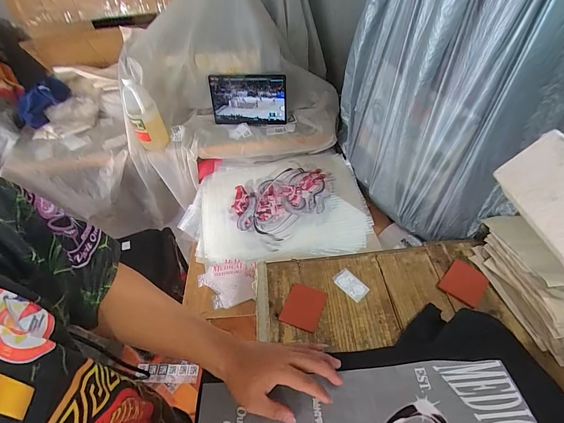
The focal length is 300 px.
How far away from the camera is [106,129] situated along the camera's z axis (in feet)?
3.92

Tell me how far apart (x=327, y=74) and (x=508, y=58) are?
105.1cm

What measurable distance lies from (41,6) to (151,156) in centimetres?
57.1

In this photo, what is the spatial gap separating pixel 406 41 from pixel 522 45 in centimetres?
21.4

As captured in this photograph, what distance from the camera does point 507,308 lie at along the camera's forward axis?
63.4 cm

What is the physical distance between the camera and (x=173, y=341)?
15.93 inches

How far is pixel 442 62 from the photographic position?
56.2 centimetres

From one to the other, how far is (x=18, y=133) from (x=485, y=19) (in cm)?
144.3

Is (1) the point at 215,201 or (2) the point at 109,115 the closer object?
(1) the point at 215,201

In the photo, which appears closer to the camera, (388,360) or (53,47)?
(388,360)

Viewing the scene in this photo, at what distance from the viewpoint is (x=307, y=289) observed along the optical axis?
2.222 ft

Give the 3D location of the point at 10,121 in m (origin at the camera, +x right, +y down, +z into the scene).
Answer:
(-1.002, -0.331, 1.117)

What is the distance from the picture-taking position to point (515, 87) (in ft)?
1.75

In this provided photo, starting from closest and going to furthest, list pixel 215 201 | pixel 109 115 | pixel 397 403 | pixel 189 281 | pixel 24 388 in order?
pixel 24 388 < pixel 397 403 < pixel 189 281 < pixel 215 201 < pixel 109 115

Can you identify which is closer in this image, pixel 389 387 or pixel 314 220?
pixel 389 387

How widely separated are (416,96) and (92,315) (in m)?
0.66

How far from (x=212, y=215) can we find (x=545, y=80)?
2.811 feet

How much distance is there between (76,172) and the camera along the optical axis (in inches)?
41.85

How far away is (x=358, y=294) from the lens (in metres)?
0.68

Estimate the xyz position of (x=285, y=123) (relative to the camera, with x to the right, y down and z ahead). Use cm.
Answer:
(1.2, -31.7, 109.5)

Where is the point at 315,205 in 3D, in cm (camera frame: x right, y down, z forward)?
(10.6, -1.8, 95.6)

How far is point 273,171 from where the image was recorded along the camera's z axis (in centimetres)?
108.2

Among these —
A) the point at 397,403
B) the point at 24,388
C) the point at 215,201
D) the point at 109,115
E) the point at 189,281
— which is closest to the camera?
the point at 24,388
